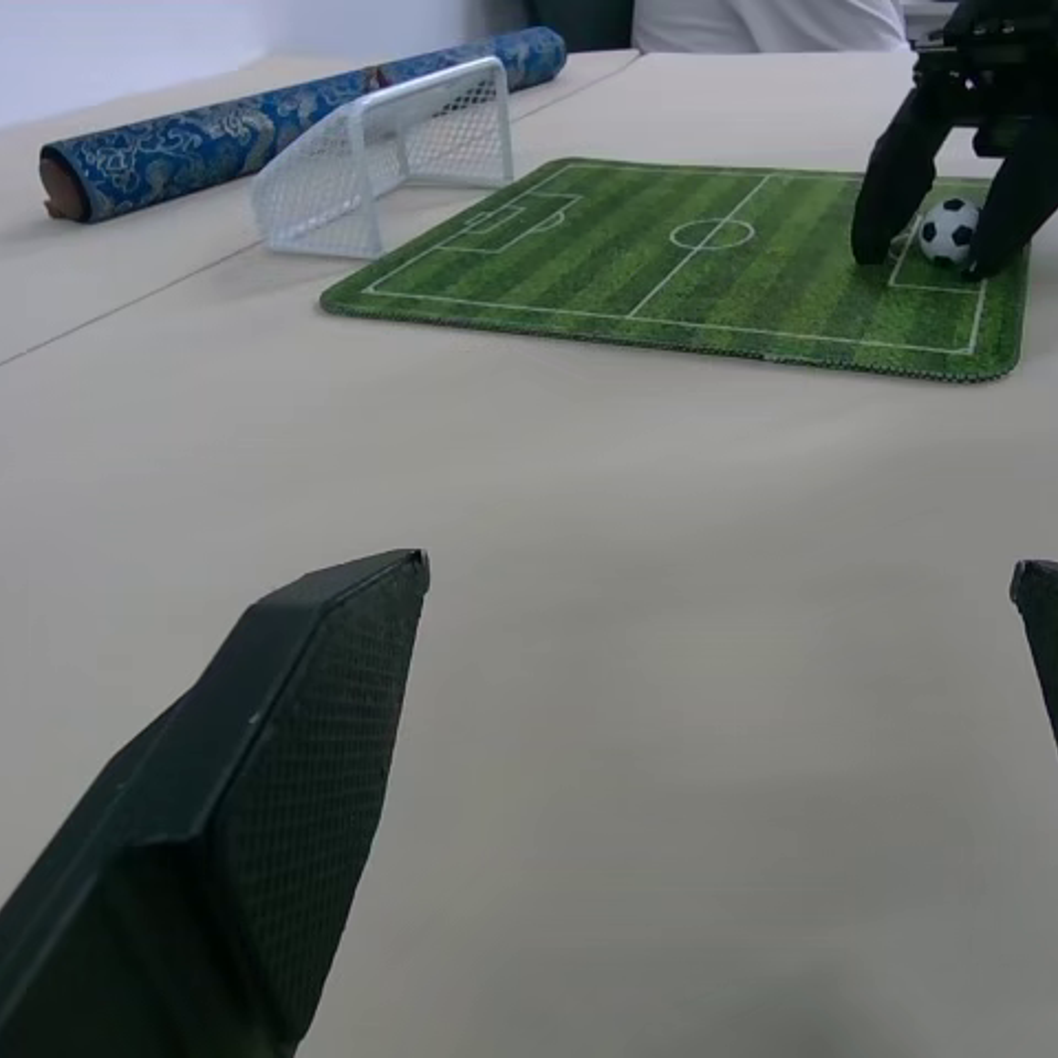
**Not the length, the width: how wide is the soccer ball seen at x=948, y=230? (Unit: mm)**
Approximately 19 millimetres.

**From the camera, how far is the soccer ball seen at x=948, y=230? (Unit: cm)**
It's about 29.2 centimetres away.

